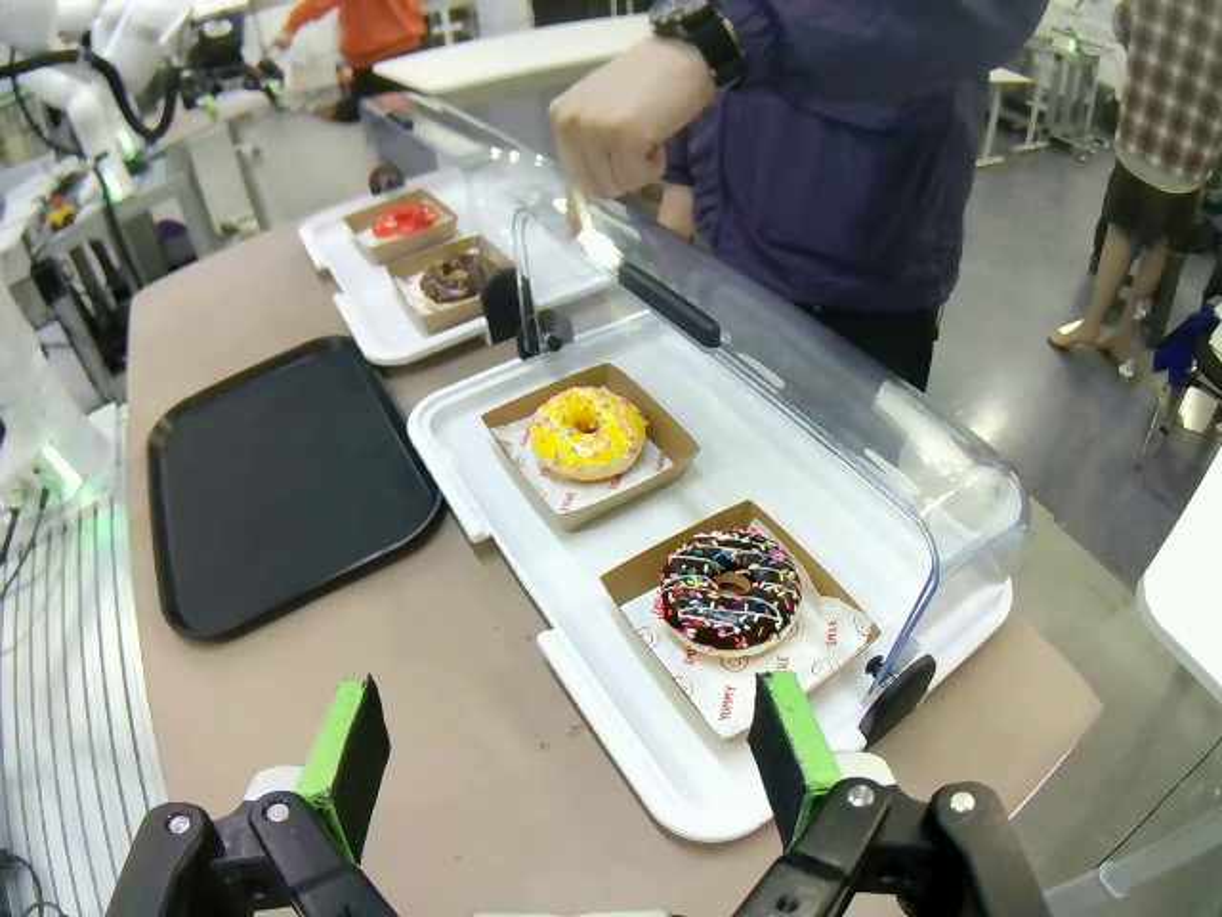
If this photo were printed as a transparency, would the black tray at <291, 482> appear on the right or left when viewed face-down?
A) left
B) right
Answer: B)
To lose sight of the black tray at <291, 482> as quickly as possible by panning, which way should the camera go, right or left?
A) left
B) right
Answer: B)
